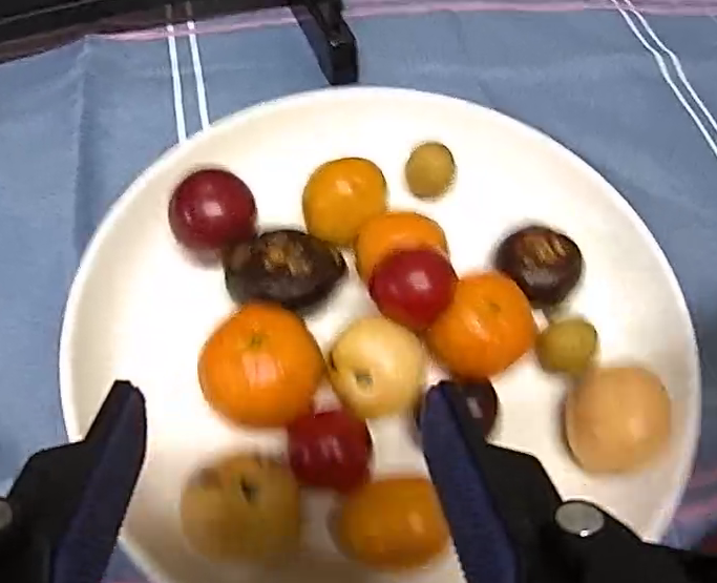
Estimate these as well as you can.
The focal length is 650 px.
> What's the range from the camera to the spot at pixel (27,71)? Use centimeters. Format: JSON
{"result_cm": 33.2}
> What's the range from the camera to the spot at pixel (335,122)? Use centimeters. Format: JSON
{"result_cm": 30.1}
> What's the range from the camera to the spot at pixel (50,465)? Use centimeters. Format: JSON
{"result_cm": 8.8}
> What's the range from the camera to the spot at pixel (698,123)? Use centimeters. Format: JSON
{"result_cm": 35.6}
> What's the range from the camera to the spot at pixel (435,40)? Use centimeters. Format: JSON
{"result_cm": 37.3}
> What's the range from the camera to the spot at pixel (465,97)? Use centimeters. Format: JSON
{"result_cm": 35.2}
